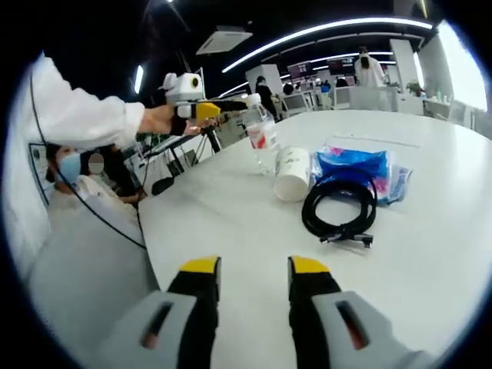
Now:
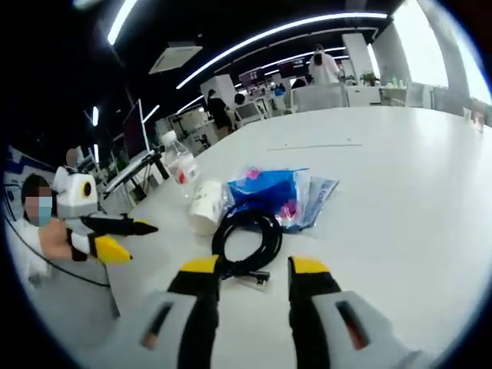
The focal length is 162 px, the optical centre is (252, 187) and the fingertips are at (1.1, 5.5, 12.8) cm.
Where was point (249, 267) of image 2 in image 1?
[354, 231]
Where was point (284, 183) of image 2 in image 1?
[375, 160]
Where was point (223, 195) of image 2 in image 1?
[311, 164]
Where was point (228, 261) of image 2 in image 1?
[329, 225]
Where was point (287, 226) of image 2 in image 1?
[377, 199]
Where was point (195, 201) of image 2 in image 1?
[286, 163]
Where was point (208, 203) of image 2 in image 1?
[302, 167]
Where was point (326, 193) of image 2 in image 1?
[405, 177]
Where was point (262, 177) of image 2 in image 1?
[347, 154]
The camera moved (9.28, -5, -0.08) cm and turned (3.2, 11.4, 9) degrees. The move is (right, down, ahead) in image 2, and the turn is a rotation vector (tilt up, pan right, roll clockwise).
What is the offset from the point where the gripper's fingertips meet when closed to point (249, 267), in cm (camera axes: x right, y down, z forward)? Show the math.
In image 1: (354, 231)
Lens distortion: too large to triangulate
Estimated depth ≈ 16.8 cm
Right of the camera ≈ -0.4 cm
Down from the camera ≈ 9.2 cm
Offset = (right, down, depth) - fingertips = (-0.4, 9.2, 16.8) - (1.1, 5.5, 12.8) = (-1.5, 3.7, 4.0) cm
Would the fingertips close on that exact spot? no
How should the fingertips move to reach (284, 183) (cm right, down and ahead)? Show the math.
In image 1: (375, 160)
Lens distortion: too large to triangulate
Estimated depth ≈ 22.5 cm
Right of the camera = (x - centre x) · depth / focal length = (284 - 252) · 22.5 / 162 = 4.4 cm
Down from the camera = (y - centre y) · depth / focal length = (183 - 187) · 22.5 / 162 = -0.6 cm
Offset = (right, down, depth) - fingertips = (4.4, -0.6, 22.5) - (1.1, 5.5, 12.8) = (3.3, -6.1, 9.7) cm
Would the fingertips close on that exact spot? no
